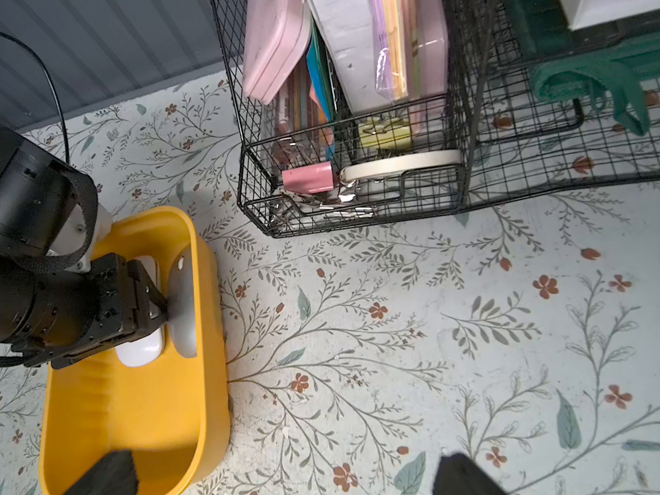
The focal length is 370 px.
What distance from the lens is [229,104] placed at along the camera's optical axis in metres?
0.491

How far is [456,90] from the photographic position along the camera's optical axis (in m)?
0.304

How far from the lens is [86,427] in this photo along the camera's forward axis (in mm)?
320

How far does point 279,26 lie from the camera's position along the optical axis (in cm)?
28.4

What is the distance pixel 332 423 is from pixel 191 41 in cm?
49.2

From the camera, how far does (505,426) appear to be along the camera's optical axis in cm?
28.3

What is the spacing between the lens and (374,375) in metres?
0.316

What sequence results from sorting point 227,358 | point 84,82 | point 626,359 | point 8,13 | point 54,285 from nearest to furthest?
point 54,285, point 626,359, point 227,358, point 8,13, point 84,82

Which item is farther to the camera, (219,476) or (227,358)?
(227,358)

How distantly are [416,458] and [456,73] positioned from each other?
27.5 cm

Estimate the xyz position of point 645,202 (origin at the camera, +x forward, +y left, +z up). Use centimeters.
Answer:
(31.4, -23.7, 3.1)

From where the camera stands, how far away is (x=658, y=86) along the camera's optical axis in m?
0.339

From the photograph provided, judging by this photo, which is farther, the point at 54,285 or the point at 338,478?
the point at 338,478

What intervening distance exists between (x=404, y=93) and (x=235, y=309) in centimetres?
24.0

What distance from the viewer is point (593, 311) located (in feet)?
0.975

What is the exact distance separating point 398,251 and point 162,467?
28.1 cm

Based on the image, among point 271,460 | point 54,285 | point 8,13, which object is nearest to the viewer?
point 54,285

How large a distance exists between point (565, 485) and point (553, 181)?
0.214 metres

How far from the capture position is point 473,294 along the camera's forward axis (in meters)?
0.322

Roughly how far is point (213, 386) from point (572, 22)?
0.317 meters

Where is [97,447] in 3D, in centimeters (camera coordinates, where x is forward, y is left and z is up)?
(32.5, 22.2, -17.8)

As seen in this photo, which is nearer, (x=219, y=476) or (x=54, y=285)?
(x=54, y=285)

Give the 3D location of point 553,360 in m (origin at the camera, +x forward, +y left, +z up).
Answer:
(0.291, -0.161, -0.078)
